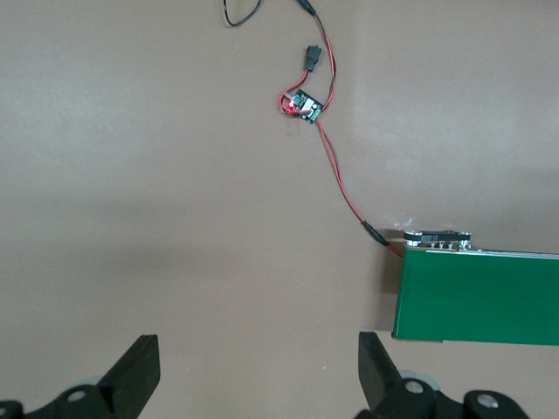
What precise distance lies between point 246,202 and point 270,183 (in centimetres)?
5.0

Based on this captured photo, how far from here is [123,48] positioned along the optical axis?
527 millimetres

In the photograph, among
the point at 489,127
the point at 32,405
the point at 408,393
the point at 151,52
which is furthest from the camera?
the point at 32,405

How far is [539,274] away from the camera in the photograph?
0.538 m

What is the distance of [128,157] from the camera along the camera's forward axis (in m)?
0.553

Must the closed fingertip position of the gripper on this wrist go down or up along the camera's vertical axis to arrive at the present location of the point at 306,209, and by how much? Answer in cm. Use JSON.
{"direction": "up", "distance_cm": 7.0}

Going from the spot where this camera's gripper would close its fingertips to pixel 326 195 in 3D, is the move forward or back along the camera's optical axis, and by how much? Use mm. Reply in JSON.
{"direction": "forward", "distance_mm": 412}

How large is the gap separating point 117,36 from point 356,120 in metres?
0.401

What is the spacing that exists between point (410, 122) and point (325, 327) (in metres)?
0.388

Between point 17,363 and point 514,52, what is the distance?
1.007m

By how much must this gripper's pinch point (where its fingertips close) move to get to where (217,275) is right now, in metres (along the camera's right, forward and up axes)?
(-0.103, 0.427, -0.046)

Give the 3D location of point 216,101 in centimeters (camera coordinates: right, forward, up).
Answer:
(-10.7, 54.5, 18.0)

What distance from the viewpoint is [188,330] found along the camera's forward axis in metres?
0.604

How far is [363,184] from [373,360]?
475 millimetres

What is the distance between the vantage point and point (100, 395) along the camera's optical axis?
0.342 feet

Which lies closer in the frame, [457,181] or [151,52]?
[151,52]

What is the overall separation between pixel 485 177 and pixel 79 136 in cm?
68.5

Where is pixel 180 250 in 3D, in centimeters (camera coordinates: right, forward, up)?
(-17.5, 58.2, -6.5)

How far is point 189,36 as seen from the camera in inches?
20.80

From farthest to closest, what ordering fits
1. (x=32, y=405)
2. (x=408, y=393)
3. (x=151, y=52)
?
(x=32, y=405) > (x=151, y=52) > (x=408, y=393)

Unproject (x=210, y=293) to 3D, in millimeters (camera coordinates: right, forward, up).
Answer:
(-126, 596, -142)

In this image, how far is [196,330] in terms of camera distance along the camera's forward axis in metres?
0.605

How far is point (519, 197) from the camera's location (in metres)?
0.589

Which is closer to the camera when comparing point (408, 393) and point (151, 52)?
point (408, 393)

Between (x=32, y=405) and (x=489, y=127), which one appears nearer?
(x=489, y=127)

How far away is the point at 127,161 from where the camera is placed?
55.4 cm

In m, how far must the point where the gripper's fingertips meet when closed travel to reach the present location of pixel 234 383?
0.531
